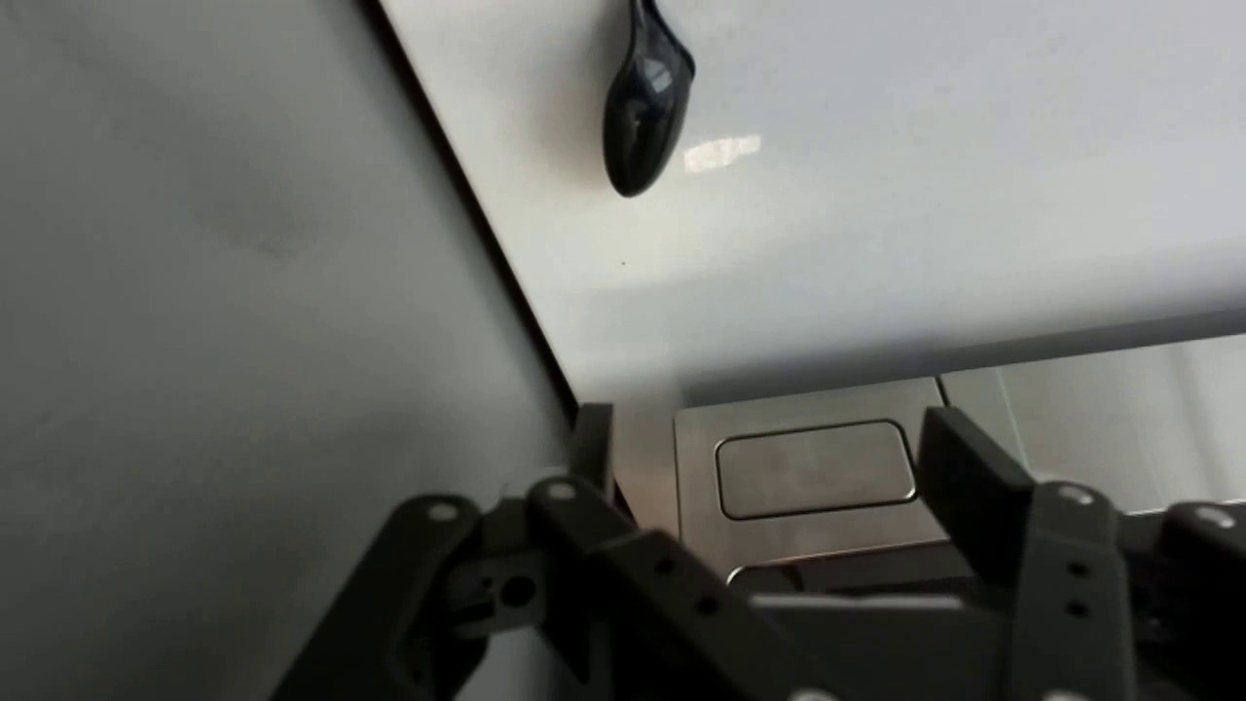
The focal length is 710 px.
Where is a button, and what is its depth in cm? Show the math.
Location: (816, 468)
Endpoints: (809, 429), (819, 511)
Size in pixels = √((819 - 809)² + (511 - 429)²) = 83 px
Real size ≈ 3.0 cm
Depth = focal length · real size / size in pixels = 710 · 3.0 / 83 = 25.7 cm
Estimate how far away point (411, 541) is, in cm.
10.2
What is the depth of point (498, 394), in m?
0.294
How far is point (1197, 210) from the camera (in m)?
0.232
